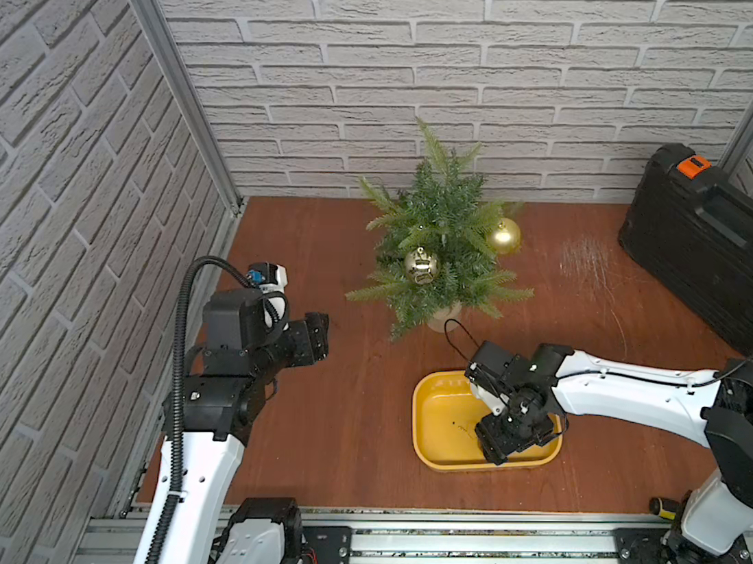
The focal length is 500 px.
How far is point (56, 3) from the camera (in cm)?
69.4
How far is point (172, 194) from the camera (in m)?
1.002
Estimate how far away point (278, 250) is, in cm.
113.8
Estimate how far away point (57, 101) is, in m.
0.697
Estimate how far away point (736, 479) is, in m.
0.468
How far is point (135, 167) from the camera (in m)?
0.878
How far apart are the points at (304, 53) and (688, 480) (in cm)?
104.1
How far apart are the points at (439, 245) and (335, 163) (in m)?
0.473
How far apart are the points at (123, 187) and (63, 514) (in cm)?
50.7
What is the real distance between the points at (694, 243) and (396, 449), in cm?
65.4
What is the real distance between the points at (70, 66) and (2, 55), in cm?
12.1
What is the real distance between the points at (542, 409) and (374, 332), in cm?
46.9
